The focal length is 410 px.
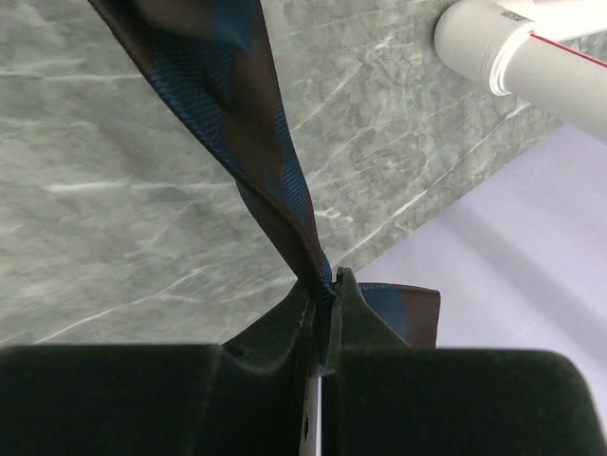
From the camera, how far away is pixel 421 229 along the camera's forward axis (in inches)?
13.82

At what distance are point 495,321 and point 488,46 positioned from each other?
0.203 m

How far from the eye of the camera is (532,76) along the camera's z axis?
16.1 cm

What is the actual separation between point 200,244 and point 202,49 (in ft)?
0.350

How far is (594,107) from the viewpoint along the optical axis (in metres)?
0.143

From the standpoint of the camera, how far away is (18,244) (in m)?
0.171

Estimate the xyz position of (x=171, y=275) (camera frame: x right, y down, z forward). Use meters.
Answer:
(-0.069, 0.025, 0.223)

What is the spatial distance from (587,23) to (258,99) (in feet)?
0.649

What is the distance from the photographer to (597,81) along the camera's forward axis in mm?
143

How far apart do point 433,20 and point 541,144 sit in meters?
0.228

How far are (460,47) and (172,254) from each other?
0.172m

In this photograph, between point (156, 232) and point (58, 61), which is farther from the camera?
point (156, 232)

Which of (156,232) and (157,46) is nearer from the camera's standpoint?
(157,46)

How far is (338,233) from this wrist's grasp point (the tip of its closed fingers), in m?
0.128

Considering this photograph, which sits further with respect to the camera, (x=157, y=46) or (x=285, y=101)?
(x=285, y=101)

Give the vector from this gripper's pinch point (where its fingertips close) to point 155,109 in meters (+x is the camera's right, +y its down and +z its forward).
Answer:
(-0.066, -0.063, 0.013)

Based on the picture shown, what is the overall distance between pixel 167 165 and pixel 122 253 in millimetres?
49

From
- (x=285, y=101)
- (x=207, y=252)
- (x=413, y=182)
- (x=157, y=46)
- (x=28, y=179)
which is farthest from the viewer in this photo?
(x=413, y=182)

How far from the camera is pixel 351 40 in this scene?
18.5cm

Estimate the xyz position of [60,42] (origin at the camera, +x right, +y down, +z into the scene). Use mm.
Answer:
(-75, -58, 135)

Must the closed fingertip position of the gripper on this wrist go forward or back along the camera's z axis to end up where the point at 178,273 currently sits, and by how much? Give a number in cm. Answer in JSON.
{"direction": "forward", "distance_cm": 7.6}

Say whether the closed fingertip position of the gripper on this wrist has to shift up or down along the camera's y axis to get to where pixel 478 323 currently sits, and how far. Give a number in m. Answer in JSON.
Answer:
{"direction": "down", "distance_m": 0.054}

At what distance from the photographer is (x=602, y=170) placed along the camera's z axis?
33.4 centimetres

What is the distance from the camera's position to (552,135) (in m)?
0.365

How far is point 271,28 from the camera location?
16.4 centimetres

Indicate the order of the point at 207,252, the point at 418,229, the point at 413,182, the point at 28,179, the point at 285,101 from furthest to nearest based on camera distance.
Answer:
the point at 418,229, the point at 413,182, the point at 207,252, the point at 285,101, the point at 28,179

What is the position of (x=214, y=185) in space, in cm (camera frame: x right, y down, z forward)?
(-4.1, -2.0, 20.0)
